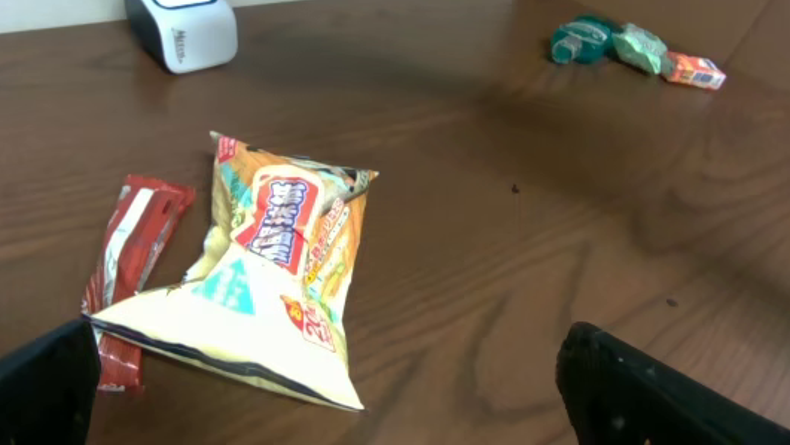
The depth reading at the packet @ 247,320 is 23.1 cm.
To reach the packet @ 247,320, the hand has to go left.
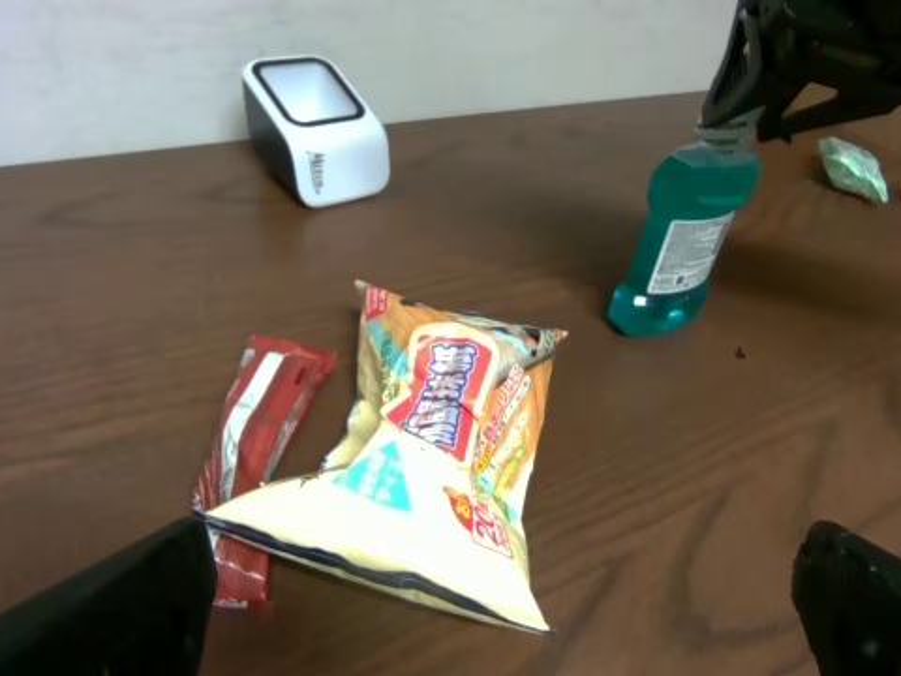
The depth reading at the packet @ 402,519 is 24.1 cm.
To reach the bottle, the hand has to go right.
